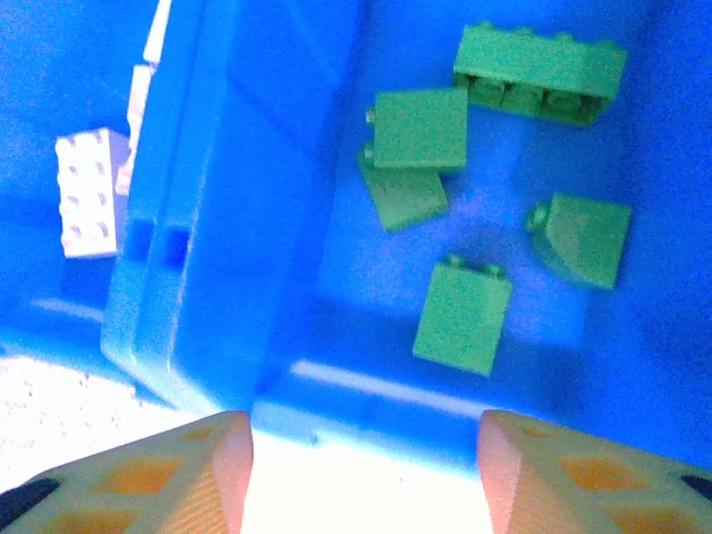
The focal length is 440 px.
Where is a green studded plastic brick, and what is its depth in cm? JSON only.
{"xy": [465, 303], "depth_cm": 17.3}
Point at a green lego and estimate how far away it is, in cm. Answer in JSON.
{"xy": [557, 78], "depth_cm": 17.0}
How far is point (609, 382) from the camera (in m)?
0.160
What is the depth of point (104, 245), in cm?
22.2
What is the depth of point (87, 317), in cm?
23.3
